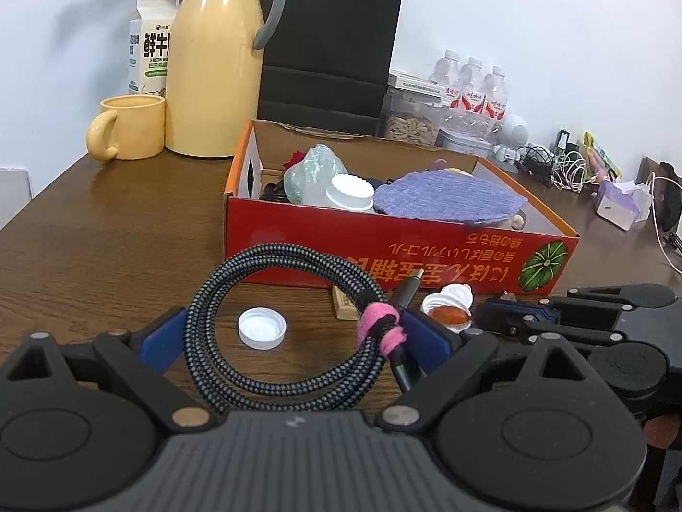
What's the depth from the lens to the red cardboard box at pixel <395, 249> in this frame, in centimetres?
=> 25.7 centimetres
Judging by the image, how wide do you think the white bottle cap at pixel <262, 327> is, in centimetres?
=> 3.1 centimetres
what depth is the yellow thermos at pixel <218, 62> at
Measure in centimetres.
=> 43.1 centimetres
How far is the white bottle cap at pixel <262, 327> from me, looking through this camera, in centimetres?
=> 22.0 centimetres
